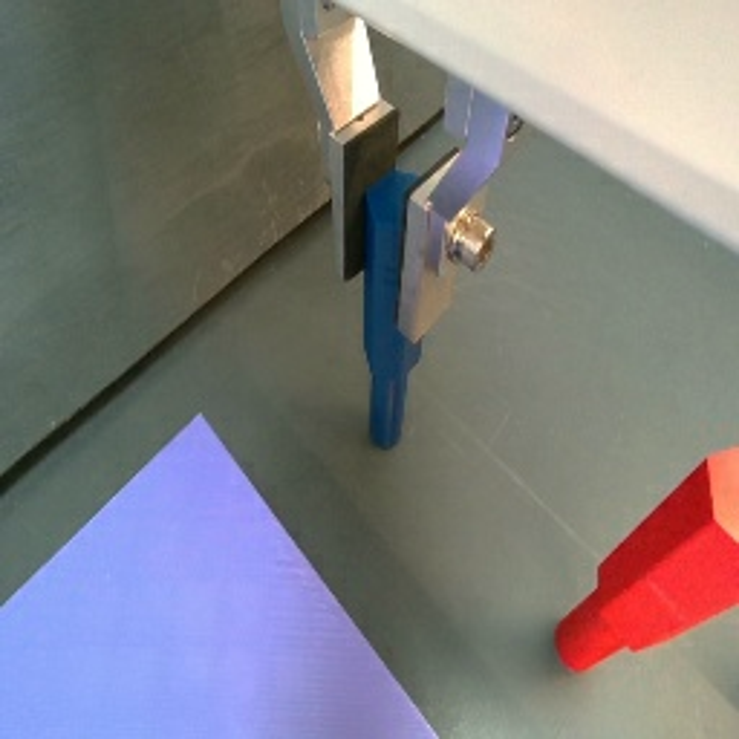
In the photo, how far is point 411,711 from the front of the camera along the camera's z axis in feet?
0.378

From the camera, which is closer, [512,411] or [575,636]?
[575,636]

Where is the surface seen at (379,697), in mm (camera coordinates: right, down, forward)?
(5, 63, 117)

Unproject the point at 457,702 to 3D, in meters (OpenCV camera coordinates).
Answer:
(0.035, 0.091, 0.164)

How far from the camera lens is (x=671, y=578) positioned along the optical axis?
0.107 m

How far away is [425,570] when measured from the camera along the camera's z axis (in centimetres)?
18.5

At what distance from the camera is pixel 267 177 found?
25.2 centimetres

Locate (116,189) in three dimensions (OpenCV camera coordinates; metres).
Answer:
(-0.115, -0.065, 0.211)

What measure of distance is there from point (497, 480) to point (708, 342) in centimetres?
14.0

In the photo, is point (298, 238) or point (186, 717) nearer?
point (186, 717)

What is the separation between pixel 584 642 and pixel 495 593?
0.036 meters

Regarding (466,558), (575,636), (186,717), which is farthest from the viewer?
(466,558)

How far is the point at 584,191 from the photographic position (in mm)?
296

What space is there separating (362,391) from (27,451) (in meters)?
0.156

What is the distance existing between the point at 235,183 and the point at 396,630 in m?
0.185

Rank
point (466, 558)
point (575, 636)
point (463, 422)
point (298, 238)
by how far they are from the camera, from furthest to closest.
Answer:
point (298, 238) → point (463, 422) → point (466, 558) → point (575, 636)

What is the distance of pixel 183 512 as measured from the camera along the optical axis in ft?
0.452

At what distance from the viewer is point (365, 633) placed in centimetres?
17.4

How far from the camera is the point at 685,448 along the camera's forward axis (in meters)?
0.212

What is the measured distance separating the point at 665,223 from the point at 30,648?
13.76 inches

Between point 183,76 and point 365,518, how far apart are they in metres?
0.185

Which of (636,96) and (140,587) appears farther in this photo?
(140,587)

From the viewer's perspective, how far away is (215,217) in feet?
0.778
